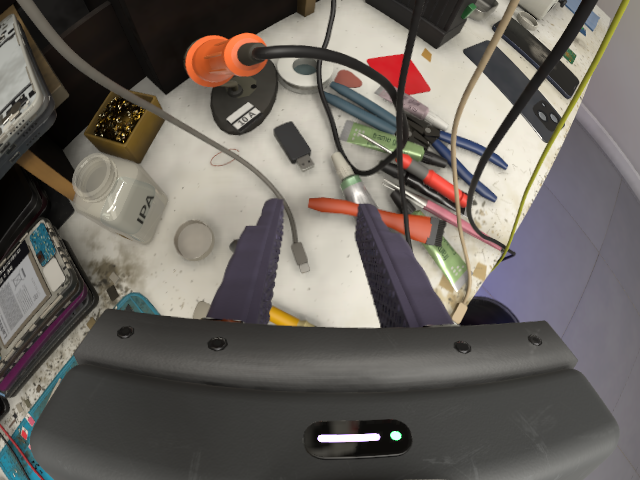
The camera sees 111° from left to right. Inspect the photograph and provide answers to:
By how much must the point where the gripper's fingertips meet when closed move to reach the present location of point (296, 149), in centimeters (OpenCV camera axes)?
(-2.1, -6.7, 7.8)

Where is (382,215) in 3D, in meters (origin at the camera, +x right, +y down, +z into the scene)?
(0.052, -0.020, 0.270)

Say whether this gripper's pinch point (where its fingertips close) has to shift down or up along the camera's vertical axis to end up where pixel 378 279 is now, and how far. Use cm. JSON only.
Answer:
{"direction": "down", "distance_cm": 3.0}

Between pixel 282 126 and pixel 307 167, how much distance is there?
47mm

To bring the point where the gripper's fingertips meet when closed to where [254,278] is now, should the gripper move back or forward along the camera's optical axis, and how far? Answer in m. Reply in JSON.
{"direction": "back", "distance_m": 0.092}

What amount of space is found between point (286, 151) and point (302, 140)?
1.8 centimetres

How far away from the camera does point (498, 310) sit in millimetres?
657

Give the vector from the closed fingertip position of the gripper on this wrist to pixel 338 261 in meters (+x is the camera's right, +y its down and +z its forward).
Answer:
(0.015, 0.031, 0.066)

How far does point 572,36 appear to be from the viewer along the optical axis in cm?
5.8

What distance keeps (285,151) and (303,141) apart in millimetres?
19

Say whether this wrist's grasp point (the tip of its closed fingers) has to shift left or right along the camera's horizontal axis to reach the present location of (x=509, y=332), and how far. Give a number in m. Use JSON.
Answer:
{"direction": "right", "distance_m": 0.052}

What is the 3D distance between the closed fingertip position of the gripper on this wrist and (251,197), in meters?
0.097

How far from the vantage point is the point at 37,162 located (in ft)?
0.584

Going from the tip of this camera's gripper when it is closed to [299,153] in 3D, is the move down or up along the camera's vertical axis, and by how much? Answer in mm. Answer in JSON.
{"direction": "up", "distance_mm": 63}

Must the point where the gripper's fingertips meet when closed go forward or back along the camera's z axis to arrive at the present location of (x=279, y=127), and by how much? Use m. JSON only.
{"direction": "forward", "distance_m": 0.083}

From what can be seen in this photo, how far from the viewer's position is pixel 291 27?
33.8cm

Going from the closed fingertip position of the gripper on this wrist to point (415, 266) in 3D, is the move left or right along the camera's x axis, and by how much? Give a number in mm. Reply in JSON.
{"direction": "right", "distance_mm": 39}

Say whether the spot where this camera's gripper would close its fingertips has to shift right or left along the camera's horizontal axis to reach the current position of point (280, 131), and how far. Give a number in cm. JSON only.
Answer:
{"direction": "left", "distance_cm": 3.6}

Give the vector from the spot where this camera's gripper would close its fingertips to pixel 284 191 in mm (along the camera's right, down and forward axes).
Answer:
(-31, -29, 77)

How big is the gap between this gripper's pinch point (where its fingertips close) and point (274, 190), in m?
0.082
